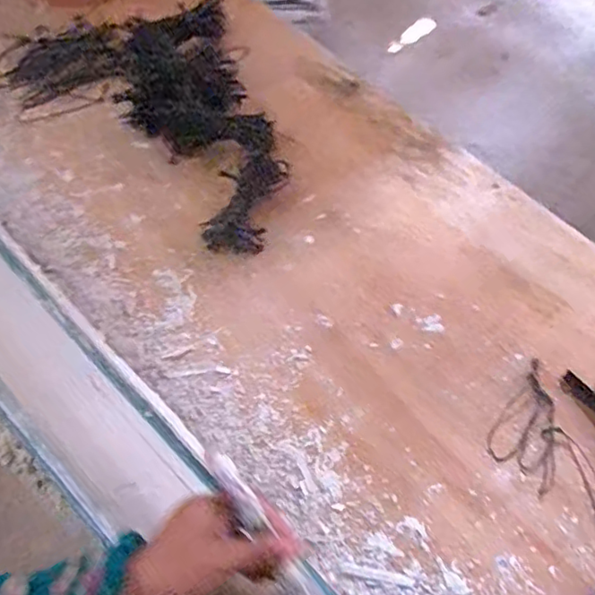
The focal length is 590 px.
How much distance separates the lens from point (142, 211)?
0.70 m

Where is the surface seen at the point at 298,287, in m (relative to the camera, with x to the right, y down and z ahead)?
(0.002, -0.007, 0.642)

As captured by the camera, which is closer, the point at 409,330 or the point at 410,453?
the point at 410,453

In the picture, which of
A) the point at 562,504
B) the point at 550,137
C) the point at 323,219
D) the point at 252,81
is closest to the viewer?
the point at 562,504

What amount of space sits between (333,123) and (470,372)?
0.36 m

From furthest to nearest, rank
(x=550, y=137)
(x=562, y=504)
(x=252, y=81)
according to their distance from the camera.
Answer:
1. (x=550, y=137)
2. (x=252, y=81)
3. (x=562, y=504)

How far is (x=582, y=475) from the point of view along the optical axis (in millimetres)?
528

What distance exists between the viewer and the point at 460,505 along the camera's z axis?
0.51 metres

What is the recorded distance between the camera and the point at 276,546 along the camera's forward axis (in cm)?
37.2

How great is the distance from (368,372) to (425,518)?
0.505 feet

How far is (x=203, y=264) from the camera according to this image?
656 millimetres

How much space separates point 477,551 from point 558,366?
206 mm

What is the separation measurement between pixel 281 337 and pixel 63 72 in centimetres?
46.6

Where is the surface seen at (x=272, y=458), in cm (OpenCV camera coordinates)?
(-2.3, 15.5, 54.3)

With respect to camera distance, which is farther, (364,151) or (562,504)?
(364,151)

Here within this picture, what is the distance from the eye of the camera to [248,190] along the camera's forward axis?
692 millimetres

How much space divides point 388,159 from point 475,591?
49.1 cm

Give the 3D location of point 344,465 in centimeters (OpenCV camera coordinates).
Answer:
(4.5, 16.1, 53.8)

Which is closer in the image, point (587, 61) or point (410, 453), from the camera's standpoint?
point (410, 453)

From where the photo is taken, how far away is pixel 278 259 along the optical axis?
660 millimetres

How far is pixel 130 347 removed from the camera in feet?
1.98

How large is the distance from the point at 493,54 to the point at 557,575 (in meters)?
1.82

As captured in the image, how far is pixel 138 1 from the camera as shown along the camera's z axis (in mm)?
908
